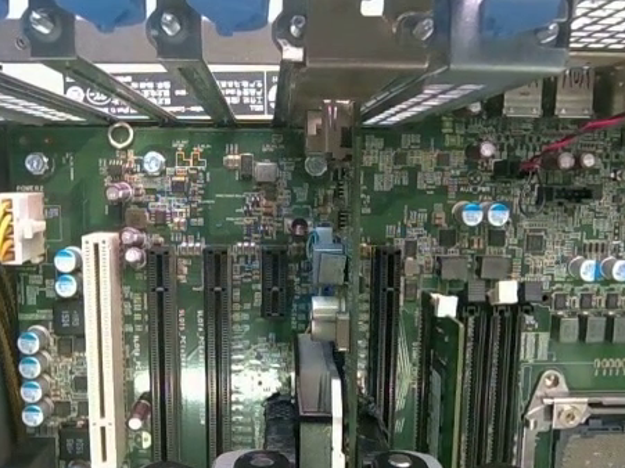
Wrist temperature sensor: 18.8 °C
- What distance is the spot at pixel x=464, y=454 from the camera at?
- 21.2 cm
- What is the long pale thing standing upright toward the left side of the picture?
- It is a white expansion slot on the circuit board.
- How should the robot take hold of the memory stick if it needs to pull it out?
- Release the clips, then grip its edges gently.
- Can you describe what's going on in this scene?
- The camera is looking into an open computer case at a green circuit board crowded with slots, capacitors and small chips. Metal brackets with screws and blue plastic pieces run along the top, and part of a gripper shows at the bottom edge.
- Find out if the point located at x=319, y=405 is farther than 30 cm from the camera
- no
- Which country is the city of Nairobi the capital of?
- Nairobi is the capital of Kenya.
- How far is the motherboard located at x=234, y=183 from me, looking through this camera?
- 19.7 cm
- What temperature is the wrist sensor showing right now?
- 18.8 °C
